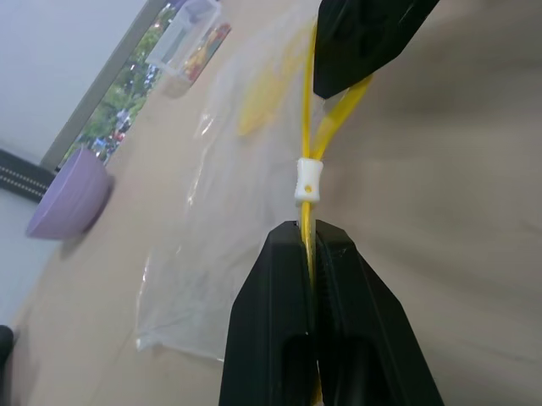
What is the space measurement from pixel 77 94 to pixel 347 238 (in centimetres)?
71.7

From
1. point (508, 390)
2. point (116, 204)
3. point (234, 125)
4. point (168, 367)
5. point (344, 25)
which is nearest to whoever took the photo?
point (508, 390)

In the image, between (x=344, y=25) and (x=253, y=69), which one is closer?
(x=344, y=25)

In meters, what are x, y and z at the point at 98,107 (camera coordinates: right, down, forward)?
(-0.350, -0.194, 0.666)

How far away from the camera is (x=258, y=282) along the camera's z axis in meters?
0.069

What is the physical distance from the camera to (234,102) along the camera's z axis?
0.244 m

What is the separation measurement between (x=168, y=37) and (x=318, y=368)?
43.5 centimetres

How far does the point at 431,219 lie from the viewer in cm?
9.6

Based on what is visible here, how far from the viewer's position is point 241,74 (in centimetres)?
26.1

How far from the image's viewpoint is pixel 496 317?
0.073 metres

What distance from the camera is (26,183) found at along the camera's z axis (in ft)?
1.945

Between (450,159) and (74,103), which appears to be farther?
(74,103)

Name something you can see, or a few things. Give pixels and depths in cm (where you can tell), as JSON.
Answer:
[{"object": "small white slider", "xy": [308, 180], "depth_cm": 10.3}, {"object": "yellow zip strip", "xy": [306, 117]}]

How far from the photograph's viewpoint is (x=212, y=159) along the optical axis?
220 millimetres

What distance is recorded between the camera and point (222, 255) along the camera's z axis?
158mm

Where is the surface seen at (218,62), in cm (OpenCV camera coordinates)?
(-5.9, -15.7, 36.8)

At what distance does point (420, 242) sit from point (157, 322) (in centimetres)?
13.6
